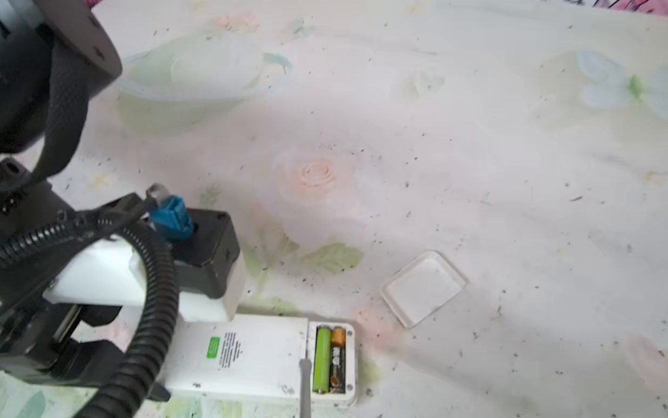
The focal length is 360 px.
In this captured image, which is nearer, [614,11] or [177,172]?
[177,172]

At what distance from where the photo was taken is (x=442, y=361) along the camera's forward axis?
25.1cm

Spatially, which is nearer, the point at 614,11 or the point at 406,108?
the point at 406,108

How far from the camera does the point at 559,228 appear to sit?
0.299m

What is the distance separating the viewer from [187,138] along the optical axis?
40.4 centimetres

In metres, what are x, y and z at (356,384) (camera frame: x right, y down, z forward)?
(0.014, 0.108, 0.231)

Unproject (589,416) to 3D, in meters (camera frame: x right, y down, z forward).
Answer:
(0.156, 0.119, 0.227)

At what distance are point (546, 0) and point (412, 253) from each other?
377 mm

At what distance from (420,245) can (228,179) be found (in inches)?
7.77

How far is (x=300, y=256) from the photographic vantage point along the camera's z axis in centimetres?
30.7

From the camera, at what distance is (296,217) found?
0.329m

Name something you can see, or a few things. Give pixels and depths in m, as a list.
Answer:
- lime green battery [322,359]: 0.237 m
- remote control [246,354]: 0.239 m

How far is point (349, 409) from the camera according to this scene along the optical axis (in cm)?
23.8

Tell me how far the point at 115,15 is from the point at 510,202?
643 millimetres

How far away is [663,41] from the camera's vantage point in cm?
40.2

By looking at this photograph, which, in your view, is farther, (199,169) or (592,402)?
(199,169)

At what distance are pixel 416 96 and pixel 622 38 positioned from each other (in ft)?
0.711

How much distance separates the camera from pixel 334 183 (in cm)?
34.7
